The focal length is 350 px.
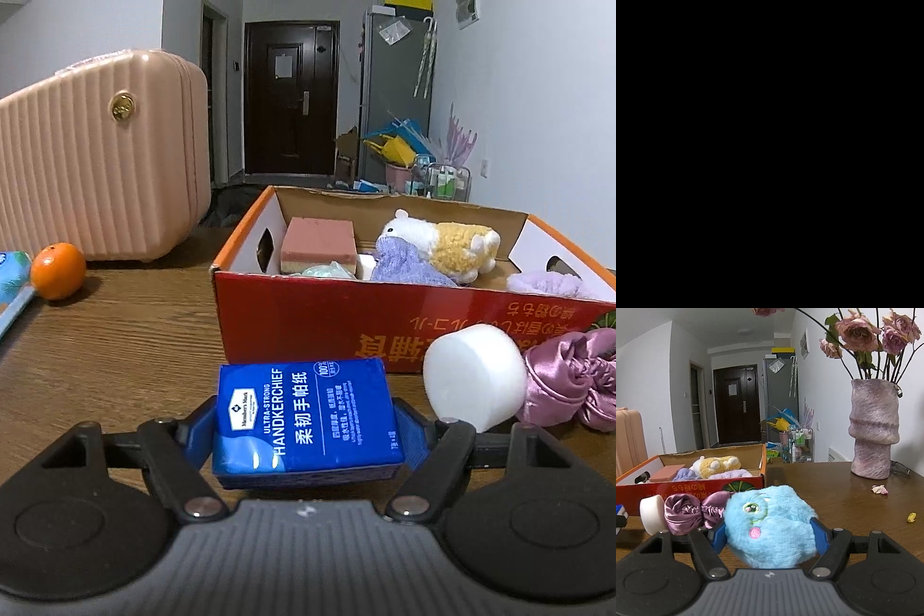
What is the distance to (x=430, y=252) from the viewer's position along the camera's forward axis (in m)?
0.33

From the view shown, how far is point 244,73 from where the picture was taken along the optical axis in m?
3.77

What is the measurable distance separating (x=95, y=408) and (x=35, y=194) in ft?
0.95

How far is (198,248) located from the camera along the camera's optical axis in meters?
0.41

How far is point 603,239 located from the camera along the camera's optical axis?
27.91 inches

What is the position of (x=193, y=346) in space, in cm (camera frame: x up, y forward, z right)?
(-2.8, 25.3, -8.5)

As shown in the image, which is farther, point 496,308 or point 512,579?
point 496,308

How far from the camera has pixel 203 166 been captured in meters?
0.39

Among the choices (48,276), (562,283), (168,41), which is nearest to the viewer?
(562,283)

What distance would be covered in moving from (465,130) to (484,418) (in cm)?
207.9

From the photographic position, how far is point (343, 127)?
4.13m

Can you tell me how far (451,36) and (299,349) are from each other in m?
2.57

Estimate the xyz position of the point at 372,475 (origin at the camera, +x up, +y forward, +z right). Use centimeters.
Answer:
(-6.4, 12.3, 2.5)

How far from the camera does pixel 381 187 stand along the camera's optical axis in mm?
2568

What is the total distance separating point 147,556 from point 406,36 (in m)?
3.07

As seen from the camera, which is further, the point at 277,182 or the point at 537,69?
the point at 277,182

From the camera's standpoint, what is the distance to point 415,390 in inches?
8.55

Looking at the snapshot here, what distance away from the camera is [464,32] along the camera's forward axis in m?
1.50

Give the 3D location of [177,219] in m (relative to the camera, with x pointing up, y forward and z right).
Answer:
(0.094, 0.349, -0.137)

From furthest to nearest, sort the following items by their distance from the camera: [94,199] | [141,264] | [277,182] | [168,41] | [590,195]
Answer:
[277,182], [168,41], [590,195], [141,264], [94,199]

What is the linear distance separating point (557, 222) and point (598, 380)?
1.04 metres

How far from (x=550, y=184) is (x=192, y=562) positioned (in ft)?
4.41
